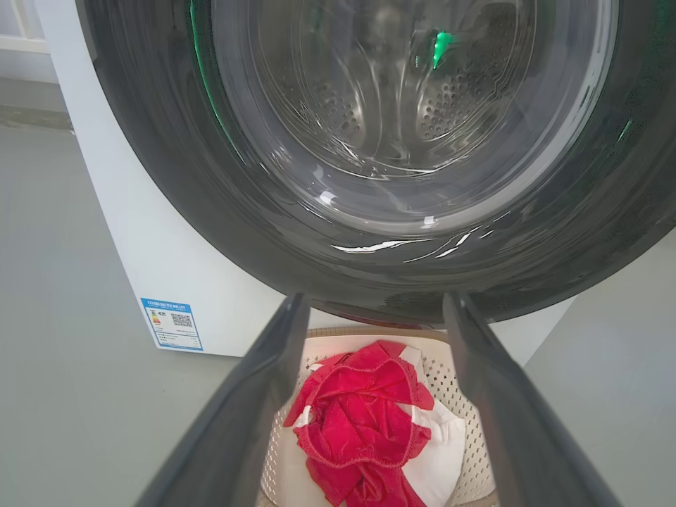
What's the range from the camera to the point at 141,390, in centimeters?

54.5 centimeters

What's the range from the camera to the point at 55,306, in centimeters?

65.3 centimeters

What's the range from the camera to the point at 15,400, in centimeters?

52.1 centimeters

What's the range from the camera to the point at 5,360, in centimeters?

56.7 centimeters

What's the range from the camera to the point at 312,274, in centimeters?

39.0 centimeters

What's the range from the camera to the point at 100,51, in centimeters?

27.6 centimeters

